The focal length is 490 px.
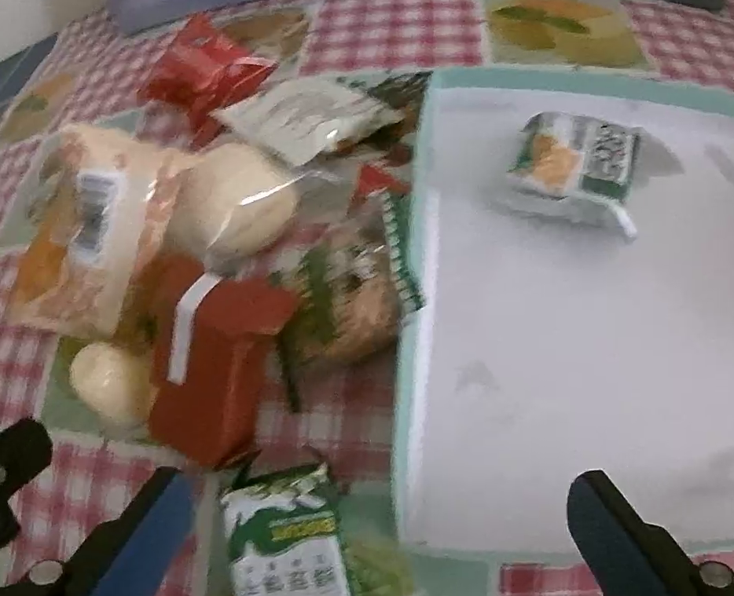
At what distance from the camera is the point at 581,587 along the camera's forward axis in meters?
0.143

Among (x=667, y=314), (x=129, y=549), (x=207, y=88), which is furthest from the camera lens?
(x=207, y=88)

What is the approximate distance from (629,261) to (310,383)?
15.5cm

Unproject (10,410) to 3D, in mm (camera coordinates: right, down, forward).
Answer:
(-213, 62, 224)

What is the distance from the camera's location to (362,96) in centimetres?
25.7

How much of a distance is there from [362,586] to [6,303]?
28.8 centimetres

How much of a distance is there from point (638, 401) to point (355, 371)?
0.119 m

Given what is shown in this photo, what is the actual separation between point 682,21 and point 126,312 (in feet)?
1.471

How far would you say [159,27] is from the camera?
1.315ft

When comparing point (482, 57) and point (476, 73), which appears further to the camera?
point (482, 57)

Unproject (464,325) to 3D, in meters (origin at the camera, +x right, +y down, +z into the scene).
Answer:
(0.041, 0.011, 0.199)

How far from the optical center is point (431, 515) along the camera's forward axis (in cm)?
16.7

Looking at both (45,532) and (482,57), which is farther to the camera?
(482,57)

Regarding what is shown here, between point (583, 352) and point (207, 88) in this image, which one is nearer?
point (583, 352)

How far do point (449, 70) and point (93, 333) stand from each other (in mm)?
222

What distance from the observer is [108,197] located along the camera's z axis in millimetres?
172

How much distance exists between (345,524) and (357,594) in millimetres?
31

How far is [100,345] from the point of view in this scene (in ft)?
0.623

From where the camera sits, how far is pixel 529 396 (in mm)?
180

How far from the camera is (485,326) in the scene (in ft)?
0.648

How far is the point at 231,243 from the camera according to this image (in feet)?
0.697

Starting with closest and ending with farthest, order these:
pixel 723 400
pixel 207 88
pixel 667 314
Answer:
1. pixel 723 400
2. pixel 667 314
3. pixel 207 88

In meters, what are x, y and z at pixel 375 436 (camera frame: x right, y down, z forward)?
(0.003, 0.055, 0.187)
